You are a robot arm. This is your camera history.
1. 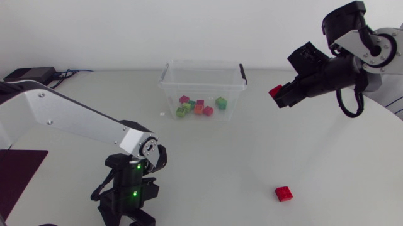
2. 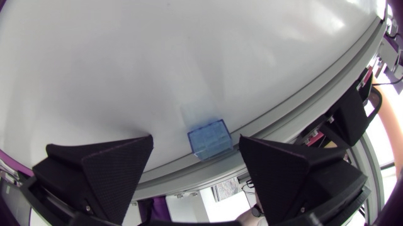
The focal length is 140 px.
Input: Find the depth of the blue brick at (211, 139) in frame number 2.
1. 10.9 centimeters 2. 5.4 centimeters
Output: 1. 10.9 centimeters
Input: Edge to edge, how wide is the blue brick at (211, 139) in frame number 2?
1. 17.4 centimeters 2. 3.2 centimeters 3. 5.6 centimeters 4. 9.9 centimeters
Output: 2. 3.2 centimeters
